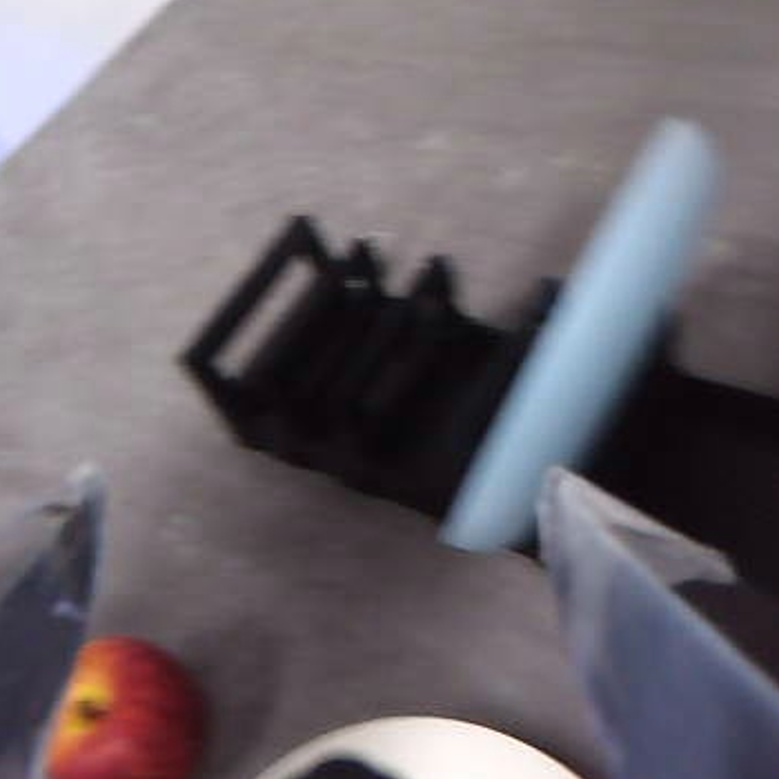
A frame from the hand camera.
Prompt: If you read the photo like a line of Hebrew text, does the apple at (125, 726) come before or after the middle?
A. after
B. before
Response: A. after

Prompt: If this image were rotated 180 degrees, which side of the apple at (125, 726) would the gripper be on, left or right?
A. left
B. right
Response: A. left

